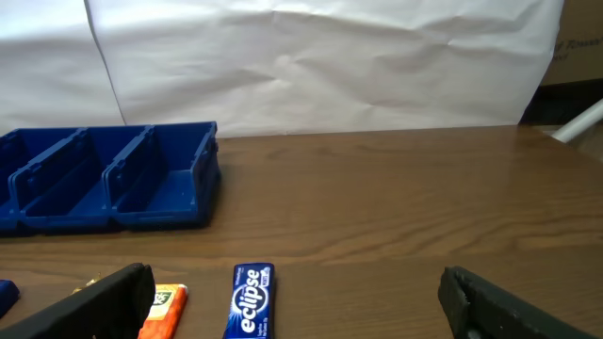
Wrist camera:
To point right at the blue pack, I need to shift 0.04 meters left and 0.15 meters down.
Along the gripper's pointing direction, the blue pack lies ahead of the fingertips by 0.11 meters.
